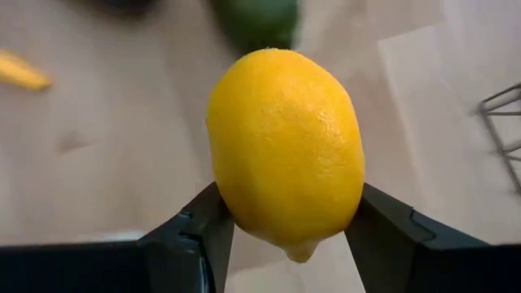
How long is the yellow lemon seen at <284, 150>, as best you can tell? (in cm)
approx. 6.9cm

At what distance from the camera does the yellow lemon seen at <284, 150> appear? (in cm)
approx. 7.0cm

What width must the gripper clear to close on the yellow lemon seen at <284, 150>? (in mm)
approx. 44mm

